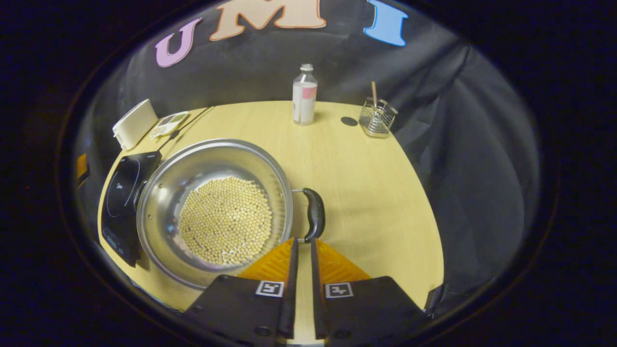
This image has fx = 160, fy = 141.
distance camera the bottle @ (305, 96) 34.6 centimeters
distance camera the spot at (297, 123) 42.3 centimeters
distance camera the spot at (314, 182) 31.1 centimeters
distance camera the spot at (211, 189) 26.6 centimeters
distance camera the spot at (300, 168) 33.0 centimeters
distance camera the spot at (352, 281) 6.5 centimeters
